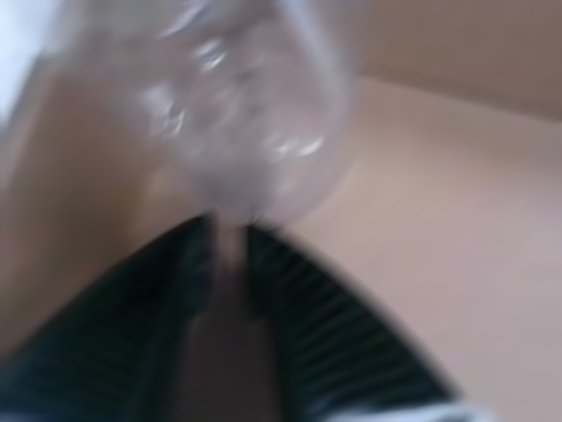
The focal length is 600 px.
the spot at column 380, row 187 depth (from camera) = 0.143 m.
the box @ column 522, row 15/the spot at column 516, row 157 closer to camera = The box @ column 522, row 15.
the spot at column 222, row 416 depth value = 0.133 m.
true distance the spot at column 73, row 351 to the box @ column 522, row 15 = 0.099 m.
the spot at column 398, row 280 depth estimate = 0.137 m.
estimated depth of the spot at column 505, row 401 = 0.129 m.
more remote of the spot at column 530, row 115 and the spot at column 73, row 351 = The spot at column 530, row 115.
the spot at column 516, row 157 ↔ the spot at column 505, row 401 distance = 0.054 m.
